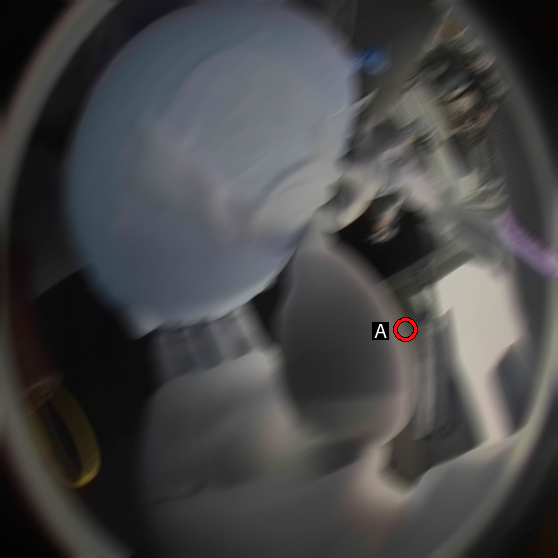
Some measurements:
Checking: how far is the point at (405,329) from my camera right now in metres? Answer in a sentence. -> From the viewpoint of this photo, the point at (405,329) is 1.39 meters away.
